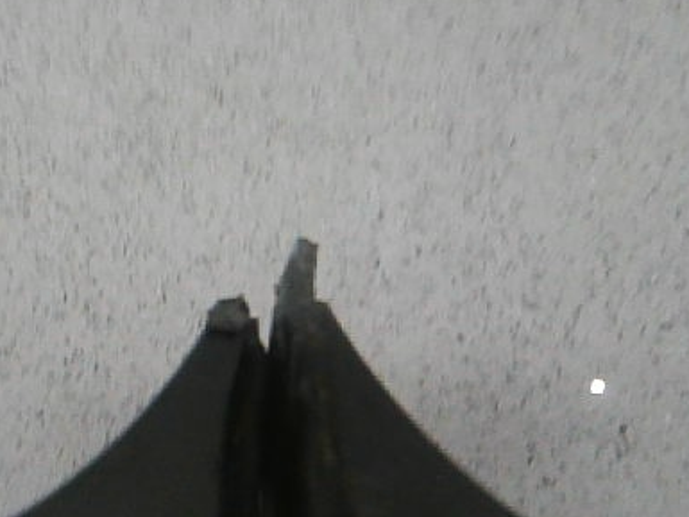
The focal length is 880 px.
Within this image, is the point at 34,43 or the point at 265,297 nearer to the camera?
the point at 265,297

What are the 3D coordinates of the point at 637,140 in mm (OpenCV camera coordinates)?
(116, -48, 357)

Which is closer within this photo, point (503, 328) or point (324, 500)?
point (324, 500)

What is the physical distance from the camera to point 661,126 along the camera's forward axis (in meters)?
0.360

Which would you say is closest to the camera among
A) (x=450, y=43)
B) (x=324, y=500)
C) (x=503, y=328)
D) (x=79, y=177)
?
(x=324, y=500)

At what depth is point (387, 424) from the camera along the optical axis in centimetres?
8.9

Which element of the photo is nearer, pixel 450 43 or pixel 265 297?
pixel 265 297

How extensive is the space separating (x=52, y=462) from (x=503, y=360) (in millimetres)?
163

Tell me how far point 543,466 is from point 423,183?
0.366 feet

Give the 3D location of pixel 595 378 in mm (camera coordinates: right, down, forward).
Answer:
(87, 41, 324)

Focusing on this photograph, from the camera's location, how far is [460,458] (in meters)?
0.313

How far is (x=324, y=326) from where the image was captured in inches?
4.30

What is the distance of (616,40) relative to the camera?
14.75 inches

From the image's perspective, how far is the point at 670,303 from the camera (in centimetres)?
33.3

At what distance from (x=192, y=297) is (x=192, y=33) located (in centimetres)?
12.3

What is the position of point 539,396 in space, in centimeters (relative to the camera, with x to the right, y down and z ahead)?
(6.8, 4.7, 32.1)

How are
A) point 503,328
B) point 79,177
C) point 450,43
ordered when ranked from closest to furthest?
point 503,328
point 79,177
point 450,43

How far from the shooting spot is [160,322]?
33.0 centimetres

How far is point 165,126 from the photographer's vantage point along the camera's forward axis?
36.0cm

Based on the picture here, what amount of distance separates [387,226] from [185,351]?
9.1 centimetres

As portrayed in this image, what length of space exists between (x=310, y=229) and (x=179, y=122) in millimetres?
74

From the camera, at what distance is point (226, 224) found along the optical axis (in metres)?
0.344

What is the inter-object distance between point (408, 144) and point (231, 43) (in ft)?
0.298
